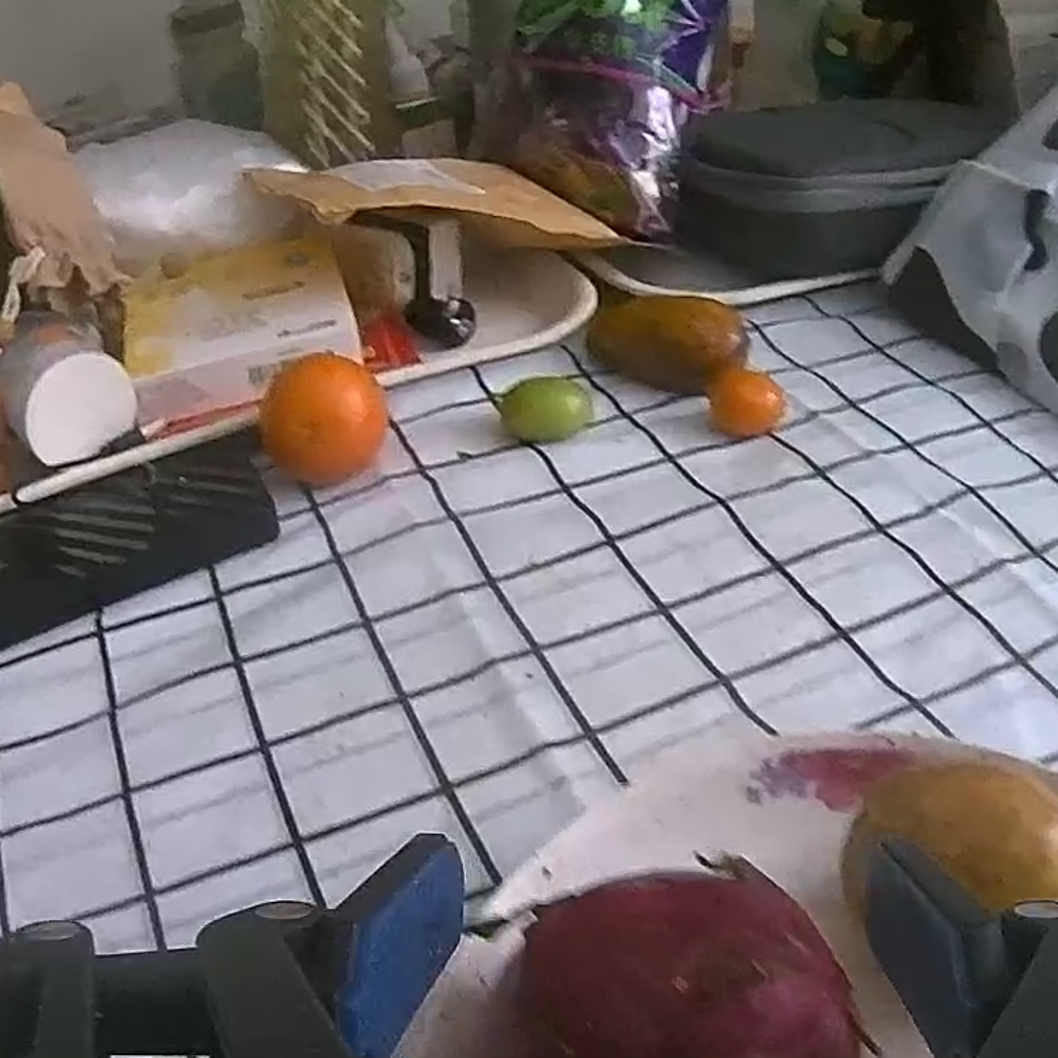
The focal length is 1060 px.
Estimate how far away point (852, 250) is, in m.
0.514
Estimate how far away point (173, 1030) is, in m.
0.085
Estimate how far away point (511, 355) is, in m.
0.483
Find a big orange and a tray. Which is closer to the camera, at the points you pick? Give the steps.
Big orange: at (323, 416), depth ≈ 38.4 cm
Tray: at (529, 296), depth ≈ 52.2 cm
Comparison: 38.4 < 52.2
Closer to the camera: big orange
